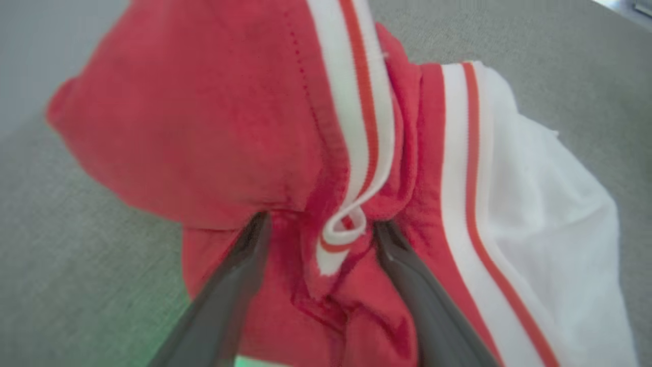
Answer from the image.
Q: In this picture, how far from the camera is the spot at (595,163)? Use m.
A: 0.153 m
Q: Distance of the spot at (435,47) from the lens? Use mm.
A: 189 mm
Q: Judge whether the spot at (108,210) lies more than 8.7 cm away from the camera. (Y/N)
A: Y
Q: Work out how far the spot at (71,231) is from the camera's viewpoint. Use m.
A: 0.127 m
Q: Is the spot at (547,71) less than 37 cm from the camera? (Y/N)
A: Y
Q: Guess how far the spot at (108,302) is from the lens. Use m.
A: 0.111 m
